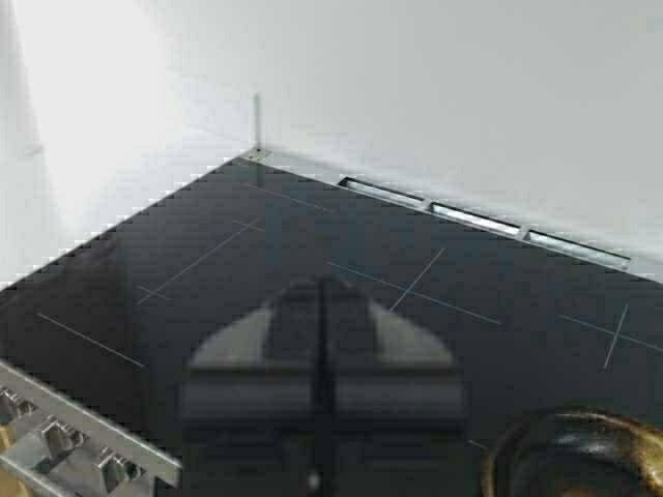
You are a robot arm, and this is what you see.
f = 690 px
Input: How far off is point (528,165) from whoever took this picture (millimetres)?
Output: roughly 905 millimetres
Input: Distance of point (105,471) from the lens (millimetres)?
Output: roughly 719 millimetres
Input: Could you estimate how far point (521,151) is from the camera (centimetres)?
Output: roughly 90.2 centimetres
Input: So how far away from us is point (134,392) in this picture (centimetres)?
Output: roughly 66.6 centimetres
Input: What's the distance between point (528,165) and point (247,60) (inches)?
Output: roughly 18.3 inches
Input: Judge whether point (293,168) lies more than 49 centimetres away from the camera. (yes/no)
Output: yes
